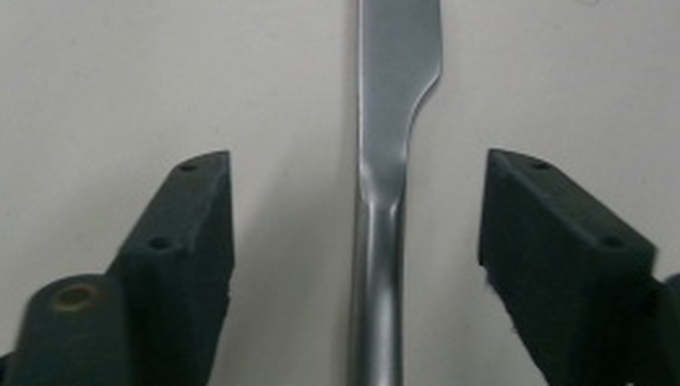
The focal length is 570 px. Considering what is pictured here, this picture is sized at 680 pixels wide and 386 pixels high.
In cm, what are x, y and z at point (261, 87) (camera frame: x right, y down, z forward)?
(-1.9, -2.6, 13.5)

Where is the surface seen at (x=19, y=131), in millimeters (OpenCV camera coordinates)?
(-73, -14, 125)

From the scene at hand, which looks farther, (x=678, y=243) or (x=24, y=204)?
(x=678, y=243)

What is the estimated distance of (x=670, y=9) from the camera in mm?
156

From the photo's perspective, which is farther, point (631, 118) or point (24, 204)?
point (631, 118)

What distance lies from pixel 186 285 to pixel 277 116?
71mm

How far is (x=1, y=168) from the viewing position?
0.12 metres

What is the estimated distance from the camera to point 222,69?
0.440ft

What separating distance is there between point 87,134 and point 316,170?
54 millimetres

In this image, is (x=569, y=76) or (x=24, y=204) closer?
(x=24, y=204)

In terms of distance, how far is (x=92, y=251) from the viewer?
12.5 cm

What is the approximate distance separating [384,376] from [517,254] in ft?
0.17

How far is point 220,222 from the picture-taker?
89 mm

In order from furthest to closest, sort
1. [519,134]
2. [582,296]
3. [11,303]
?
[519,134]
[11,303]
[582,296]

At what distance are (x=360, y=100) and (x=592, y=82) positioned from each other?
6.3 cm

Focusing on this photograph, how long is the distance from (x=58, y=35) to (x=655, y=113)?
0.15 m

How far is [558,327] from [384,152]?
68mm

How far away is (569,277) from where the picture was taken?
0.08 meters

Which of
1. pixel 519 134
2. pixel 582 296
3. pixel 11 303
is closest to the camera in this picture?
pixel 582 296

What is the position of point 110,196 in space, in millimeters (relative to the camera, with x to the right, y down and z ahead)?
(-52, 1, 127)

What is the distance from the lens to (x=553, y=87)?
14.8cm

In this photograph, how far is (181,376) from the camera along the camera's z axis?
7.4cm

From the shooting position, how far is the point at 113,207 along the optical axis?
0.13 metres
